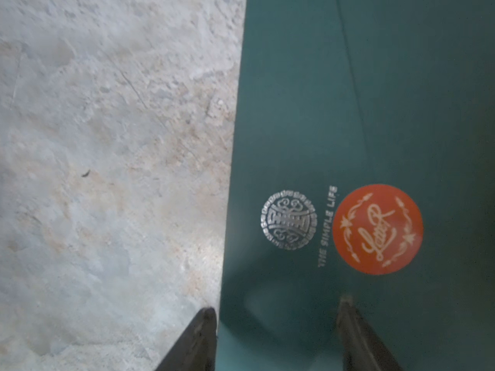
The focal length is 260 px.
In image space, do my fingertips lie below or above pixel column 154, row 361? above
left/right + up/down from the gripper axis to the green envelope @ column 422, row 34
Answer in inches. 2 in to the right and 3 in up
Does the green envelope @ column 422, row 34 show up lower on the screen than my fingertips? no
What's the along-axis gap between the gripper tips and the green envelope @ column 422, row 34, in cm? 4 cm
